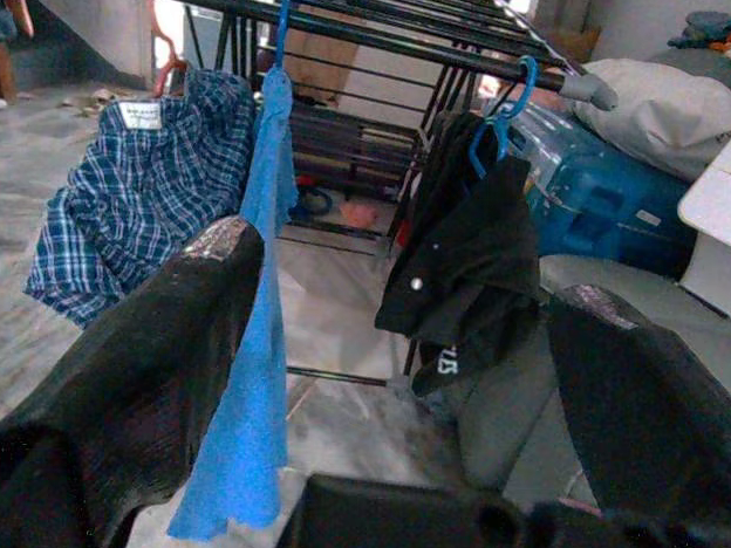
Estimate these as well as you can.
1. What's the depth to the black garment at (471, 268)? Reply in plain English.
Around 21.5 in.
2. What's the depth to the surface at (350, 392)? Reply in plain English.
Around 46.5 in.
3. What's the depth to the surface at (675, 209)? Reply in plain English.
Around 32.5 in.
